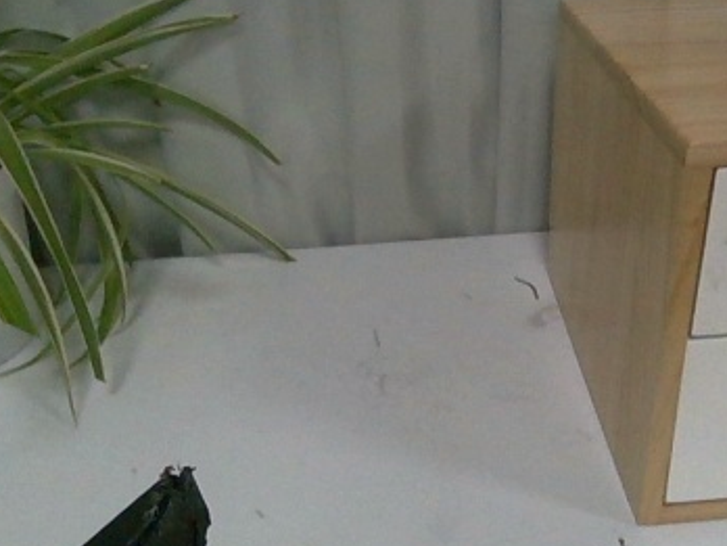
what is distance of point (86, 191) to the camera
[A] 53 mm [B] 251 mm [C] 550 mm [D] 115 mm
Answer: C
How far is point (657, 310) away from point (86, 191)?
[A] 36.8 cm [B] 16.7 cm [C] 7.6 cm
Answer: A
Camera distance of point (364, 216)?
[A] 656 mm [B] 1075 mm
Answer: A
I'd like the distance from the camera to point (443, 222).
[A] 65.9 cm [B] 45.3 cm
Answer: A
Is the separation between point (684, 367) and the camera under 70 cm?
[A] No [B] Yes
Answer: B
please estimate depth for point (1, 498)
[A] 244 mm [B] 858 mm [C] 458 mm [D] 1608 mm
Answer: C
